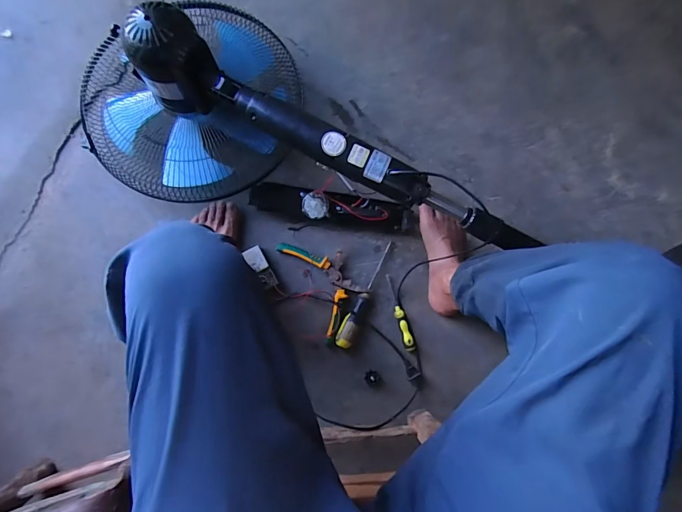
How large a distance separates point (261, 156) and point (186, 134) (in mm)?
139

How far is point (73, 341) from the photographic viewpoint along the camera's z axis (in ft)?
2.11

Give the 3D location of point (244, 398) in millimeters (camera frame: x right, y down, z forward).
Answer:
(-76, 113, 304)

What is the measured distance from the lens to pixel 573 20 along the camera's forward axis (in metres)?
0.85

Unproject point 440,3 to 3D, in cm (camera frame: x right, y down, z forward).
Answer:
(23.2, -59.0, 89.8)

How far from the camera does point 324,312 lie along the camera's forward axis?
736 millimetres

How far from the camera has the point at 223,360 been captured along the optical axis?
292 millimetres

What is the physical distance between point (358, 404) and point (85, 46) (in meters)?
0.88

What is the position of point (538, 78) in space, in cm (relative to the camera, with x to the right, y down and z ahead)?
(45.5, -41.0, 88.3)

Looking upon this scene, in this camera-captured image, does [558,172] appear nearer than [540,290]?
No

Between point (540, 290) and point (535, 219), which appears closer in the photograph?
point (540, 290)

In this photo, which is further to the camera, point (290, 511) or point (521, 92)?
point (521, 92)

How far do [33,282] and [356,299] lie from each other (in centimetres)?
58.1

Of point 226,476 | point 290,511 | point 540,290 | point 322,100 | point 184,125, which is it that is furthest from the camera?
point 322,100

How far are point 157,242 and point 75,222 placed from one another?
0.51 meters

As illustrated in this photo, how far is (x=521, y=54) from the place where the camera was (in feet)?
2.91

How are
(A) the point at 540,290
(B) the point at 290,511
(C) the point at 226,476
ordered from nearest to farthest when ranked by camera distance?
1. (C) the point at 226,476
2. (B) the point at 290,511
3. (A) the point at 540,290

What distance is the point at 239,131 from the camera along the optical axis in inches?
26.99

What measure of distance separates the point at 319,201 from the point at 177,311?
0.48m

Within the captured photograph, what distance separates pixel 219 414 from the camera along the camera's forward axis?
0.945ft

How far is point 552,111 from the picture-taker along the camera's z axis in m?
0.87

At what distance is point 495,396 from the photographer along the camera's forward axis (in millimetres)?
400

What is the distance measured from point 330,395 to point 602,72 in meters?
0.90
